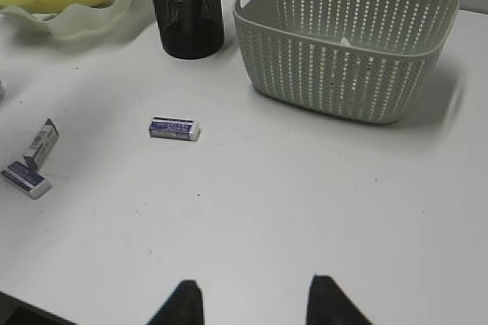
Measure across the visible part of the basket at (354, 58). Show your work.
Real span ≈ 18.7 cm
Edges: (244, 60), (436, 60)
Span in the image = 436 - 244 = 192 px
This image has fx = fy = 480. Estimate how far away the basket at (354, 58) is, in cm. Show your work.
Depth = focal length · real span / span in the image = 480 · 18.7 / 192 = 46.8 cm
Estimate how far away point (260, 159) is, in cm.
47.0
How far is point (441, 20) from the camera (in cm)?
50.2
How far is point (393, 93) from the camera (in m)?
0.452
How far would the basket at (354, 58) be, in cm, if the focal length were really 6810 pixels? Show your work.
Depth = focal length · real span / span in the image = 6810 · 18.7 / 192 = 663.3 cm
